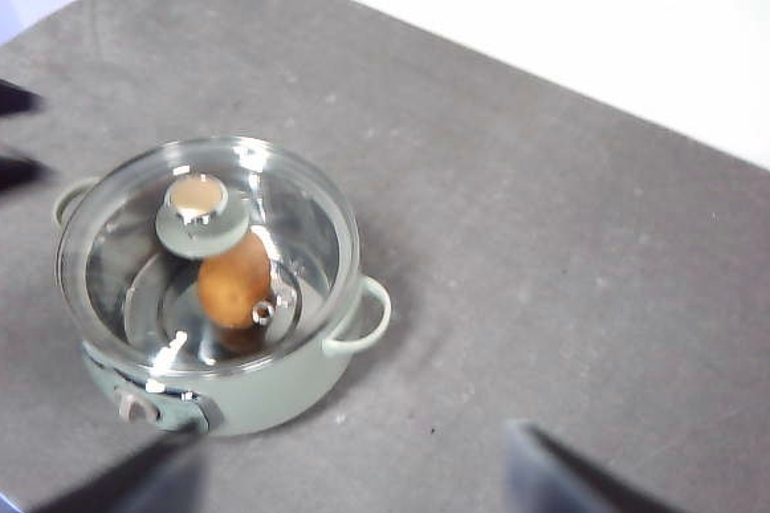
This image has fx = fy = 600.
From the fingertips, the distance to the orange-brown potato @ [235, 284] comes to 38.6 cm.
From the fingertips, the distance to the lid @ [309, 226] comes to 42.4 cm.
From the fingertips, the distance to the pot @ [269, 399] comes to 35.0 cm.
